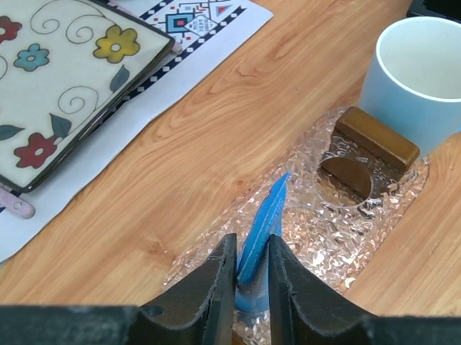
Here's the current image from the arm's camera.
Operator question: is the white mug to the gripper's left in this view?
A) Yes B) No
B
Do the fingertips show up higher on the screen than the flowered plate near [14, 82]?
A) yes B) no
B
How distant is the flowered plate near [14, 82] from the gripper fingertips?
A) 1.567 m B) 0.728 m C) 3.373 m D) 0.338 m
D
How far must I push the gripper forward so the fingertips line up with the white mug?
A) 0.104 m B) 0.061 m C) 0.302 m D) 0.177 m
D
